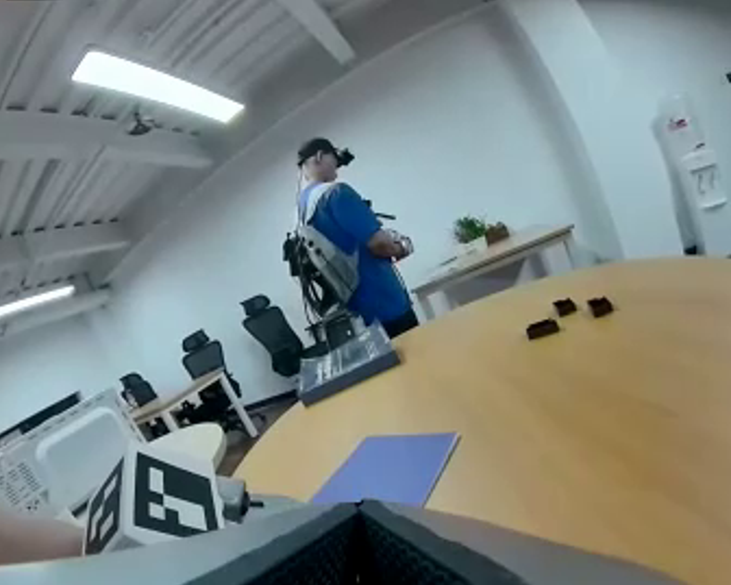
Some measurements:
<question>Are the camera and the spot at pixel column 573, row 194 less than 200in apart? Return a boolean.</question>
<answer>True</answer>
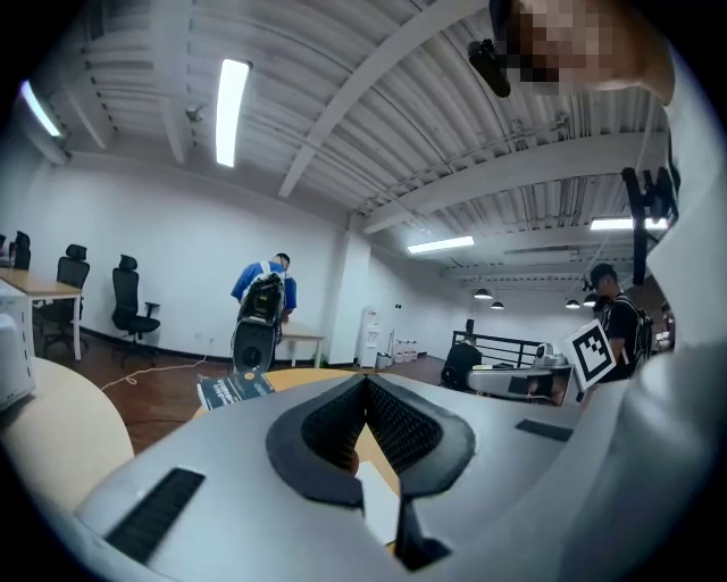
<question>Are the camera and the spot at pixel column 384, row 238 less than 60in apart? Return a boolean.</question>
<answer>False</answer>
